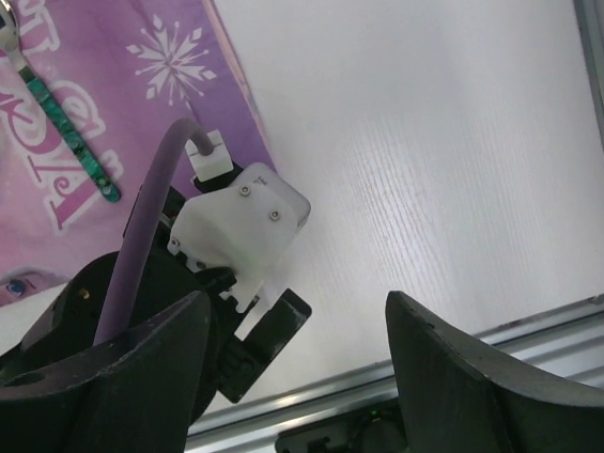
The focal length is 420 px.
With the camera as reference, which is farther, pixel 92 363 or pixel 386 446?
pixel 386 446

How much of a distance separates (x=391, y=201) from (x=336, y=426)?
21.8cm

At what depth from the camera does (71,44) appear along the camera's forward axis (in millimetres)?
343

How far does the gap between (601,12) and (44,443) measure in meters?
0.456

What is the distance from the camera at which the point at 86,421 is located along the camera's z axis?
64 mm

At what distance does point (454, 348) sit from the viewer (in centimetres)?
9.1

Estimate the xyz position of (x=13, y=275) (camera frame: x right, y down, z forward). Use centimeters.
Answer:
(-25.5, 4.3, 36.7)

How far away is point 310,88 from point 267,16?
6.7cm

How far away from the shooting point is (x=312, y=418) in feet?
1.281

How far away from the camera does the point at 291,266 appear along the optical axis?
37.2 centimetres

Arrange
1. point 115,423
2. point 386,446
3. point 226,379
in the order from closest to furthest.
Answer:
point 115,423, point 226,379, point 386,446

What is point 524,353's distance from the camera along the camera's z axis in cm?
38.2

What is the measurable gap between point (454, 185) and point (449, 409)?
30.7 centimetres

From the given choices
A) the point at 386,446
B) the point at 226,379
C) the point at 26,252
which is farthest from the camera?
the point at 26,252

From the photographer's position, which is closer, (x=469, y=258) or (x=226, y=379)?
(x=226, y=379)

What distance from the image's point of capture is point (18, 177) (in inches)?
14.11

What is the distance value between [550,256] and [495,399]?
36.3cm

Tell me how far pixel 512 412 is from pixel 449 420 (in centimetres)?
2.8

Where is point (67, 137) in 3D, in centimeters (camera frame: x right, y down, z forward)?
(-19.5, -7.4, 35.0)

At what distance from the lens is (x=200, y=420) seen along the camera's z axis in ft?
1.294

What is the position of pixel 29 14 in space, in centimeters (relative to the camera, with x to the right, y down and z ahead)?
(-22.0, -17.1, 34.2)

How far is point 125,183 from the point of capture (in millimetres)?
359

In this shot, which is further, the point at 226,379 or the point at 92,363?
the point at 226,379
